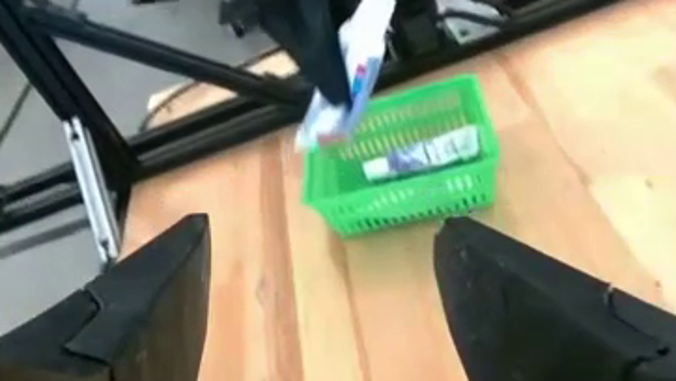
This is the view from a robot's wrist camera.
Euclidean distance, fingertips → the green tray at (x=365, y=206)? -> ~37.4 cm
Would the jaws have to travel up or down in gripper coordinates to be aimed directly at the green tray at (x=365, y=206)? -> down
